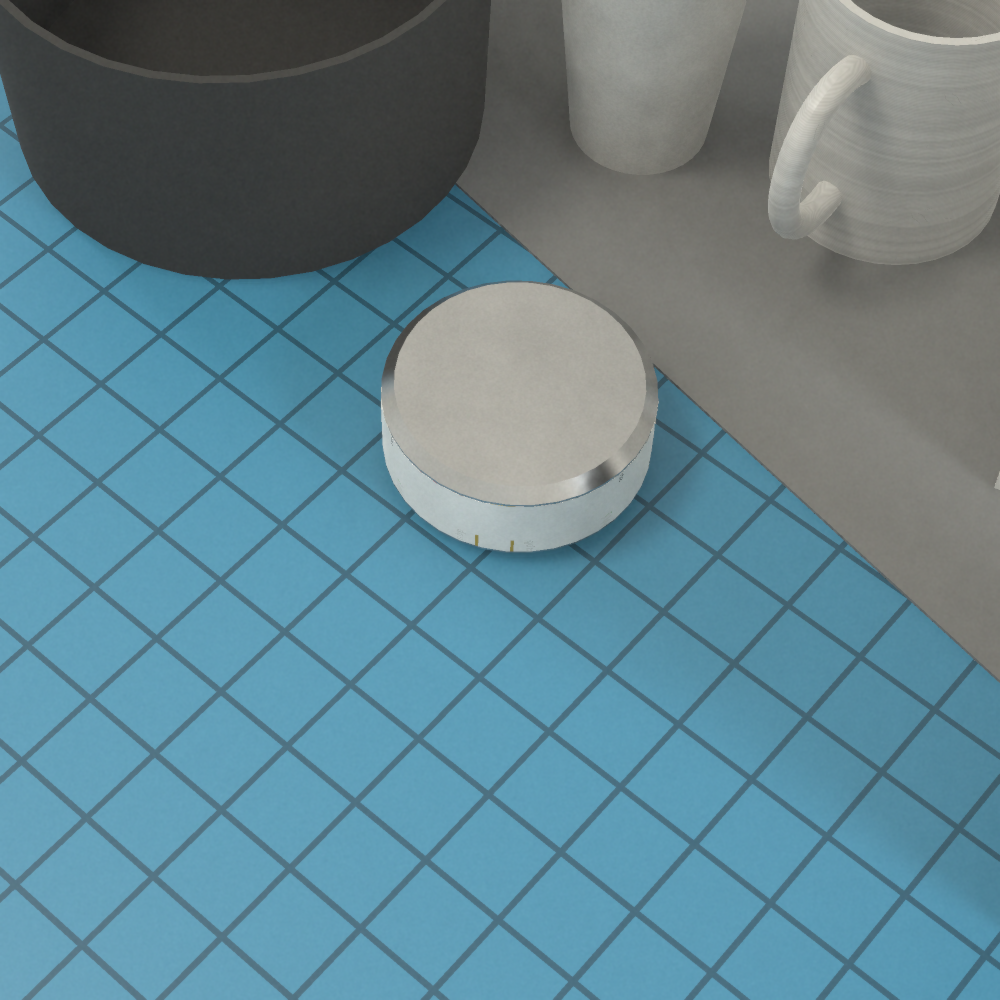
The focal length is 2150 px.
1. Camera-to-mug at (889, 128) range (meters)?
0.674
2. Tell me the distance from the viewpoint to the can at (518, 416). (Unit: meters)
0.648
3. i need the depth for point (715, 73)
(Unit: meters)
0.712
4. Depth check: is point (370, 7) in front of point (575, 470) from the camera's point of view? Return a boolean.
False
